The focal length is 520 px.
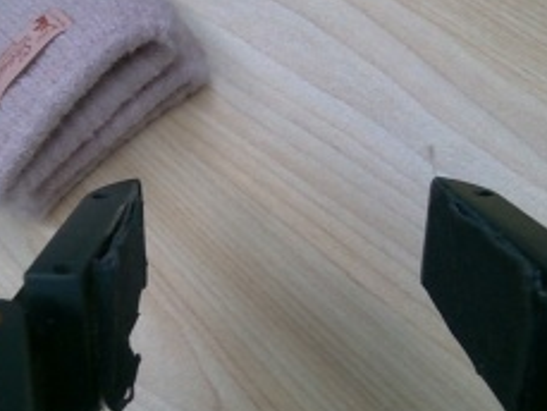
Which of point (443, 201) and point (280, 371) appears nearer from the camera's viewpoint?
point (443, 201)

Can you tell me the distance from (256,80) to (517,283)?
0.119 m

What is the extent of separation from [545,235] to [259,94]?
11.2 cm

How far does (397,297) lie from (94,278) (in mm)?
108

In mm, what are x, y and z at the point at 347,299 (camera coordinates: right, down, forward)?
(22, 28, 158)

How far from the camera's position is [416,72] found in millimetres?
174

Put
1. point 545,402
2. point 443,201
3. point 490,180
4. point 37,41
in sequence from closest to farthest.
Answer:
point 545,402 → point 443,201 → point 37,41 → point 490,180

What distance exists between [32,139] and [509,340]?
122 millimetres

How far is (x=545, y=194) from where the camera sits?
6.46 inches

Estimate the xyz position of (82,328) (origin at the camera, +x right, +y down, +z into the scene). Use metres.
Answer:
(-0.025, 0.016, 0.067)

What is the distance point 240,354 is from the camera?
0.155m

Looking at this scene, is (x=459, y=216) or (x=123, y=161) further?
(x=123, y=161)

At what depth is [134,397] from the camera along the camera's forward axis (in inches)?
5.99

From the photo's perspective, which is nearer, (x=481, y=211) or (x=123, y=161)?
(x=481, y=211)

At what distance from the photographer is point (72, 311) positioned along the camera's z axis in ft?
0.218

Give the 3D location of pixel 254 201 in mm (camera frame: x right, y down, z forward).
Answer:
(-6, -1, 165)

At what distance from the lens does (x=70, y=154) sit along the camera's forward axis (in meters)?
0.153

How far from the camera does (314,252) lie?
0.528 feet

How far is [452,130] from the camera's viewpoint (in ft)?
0.555

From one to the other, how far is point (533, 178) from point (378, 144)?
4.8 centimetres

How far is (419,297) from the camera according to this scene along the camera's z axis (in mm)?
158

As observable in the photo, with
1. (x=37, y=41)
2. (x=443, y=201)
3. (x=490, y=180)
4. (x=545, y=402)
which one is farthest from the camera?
(x=490, y=180)
